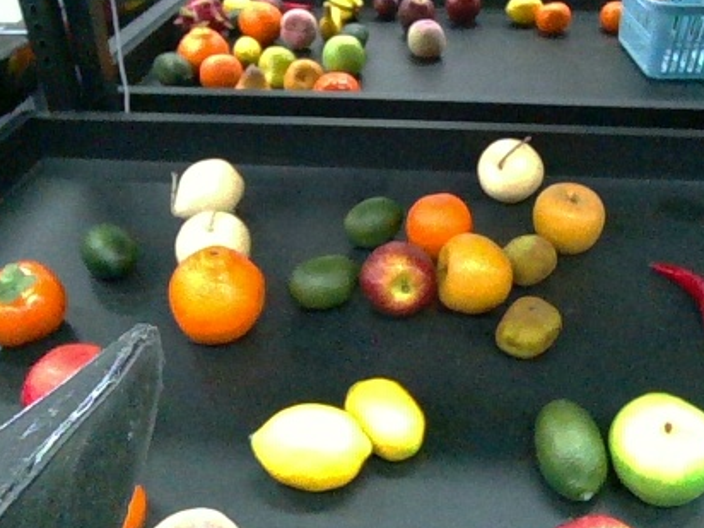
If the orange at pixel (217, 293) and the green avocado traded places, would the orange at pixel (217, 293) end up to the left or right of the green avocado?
Right

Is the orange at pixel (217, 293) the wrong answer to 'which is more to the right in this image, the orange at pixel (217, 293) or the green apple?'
Yes

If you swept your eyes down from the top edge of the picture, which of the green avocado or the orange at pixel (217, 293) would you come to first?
The orange

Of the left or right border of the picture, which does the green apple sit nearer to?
Right

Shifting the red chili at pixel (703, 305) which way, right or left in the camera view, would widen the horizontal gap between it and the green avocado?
Right

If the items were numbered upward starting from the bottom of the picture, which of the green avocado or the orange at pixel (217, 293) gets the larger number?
The orange

